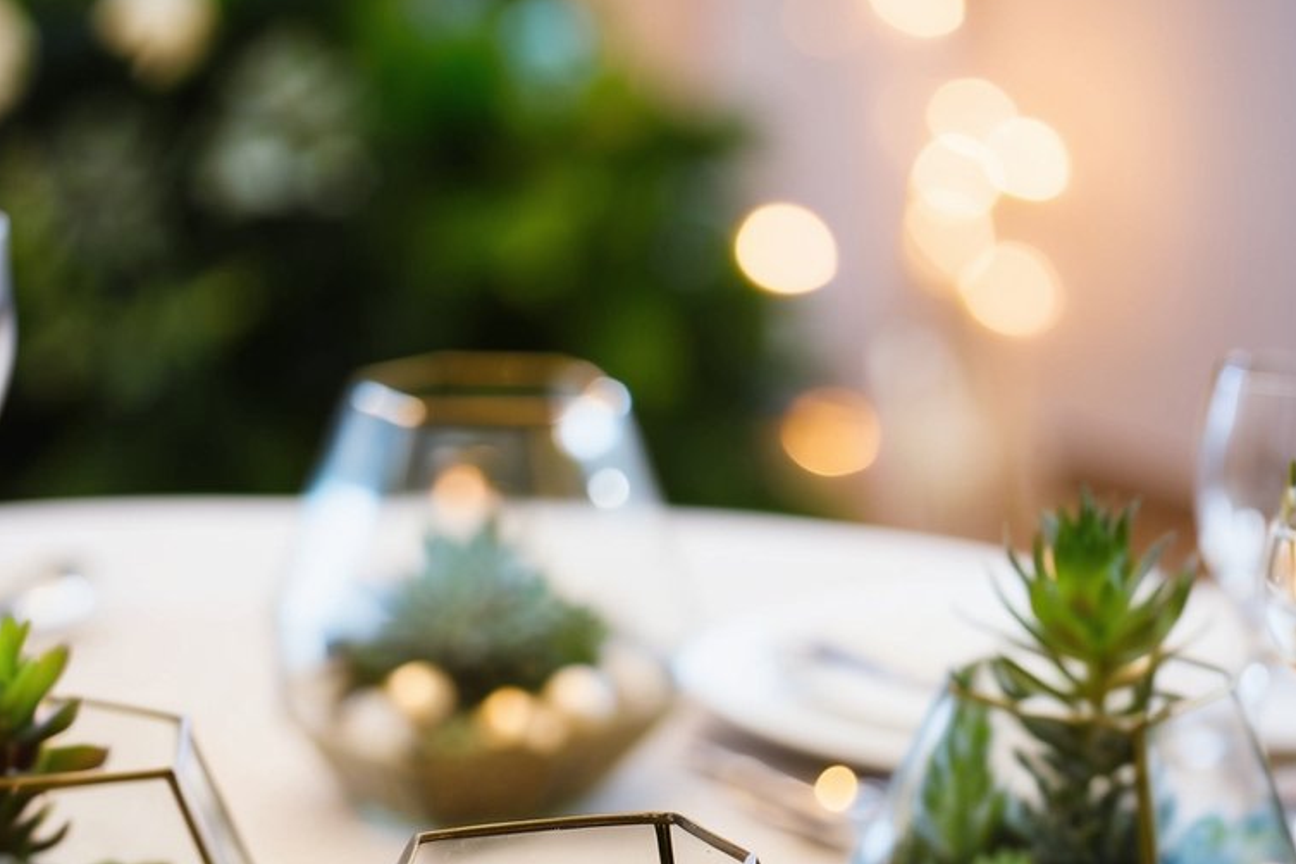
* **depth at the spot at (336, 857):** 3.9 ft
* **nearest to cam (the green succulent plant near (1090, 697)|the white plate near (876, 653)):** The green succulent plant
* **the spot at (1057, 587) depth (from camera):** 3.3 ft
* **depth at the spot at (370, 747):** 4.0 ft
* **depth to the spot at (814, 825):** 4.0 ft
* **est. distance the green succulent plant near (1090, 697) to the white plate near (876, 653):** 1.0 ft
